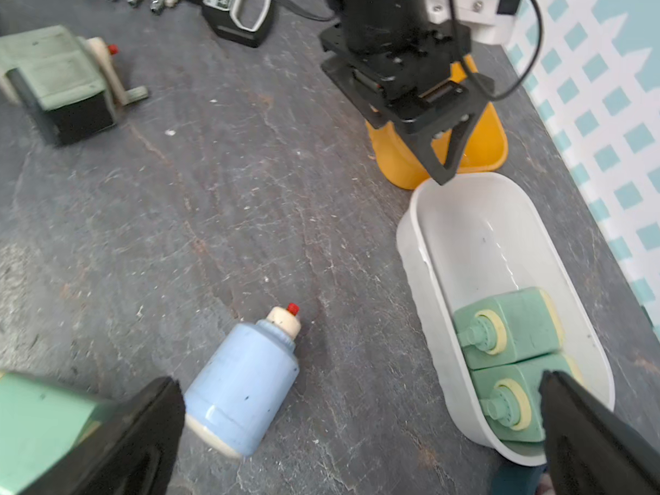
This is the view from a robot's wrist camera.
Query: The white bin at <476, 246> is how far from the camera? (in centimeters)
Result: 44.8
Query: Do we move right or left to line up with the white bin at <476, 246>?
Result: right
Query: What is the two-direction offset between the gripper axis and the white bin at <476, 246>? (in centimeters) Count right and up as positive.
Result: [14.2, -16.3]
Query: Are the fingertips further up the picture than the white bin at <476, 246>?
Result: no
